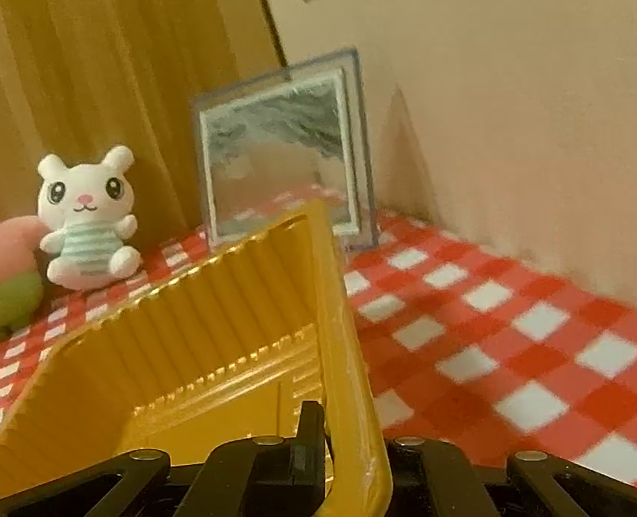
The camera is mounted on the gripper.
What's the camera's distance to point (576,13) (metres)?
Depth: 0.254 m.
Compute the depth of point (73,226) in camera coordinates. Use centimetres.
I'd say 63.2 cm.
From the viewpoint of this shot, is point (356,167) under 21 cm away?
no
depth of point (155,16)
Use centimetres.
69.1 cm or so.
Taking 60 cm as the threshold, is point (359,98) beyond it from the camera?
no
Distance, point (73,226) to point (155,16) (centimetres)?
30.6 cm or so.
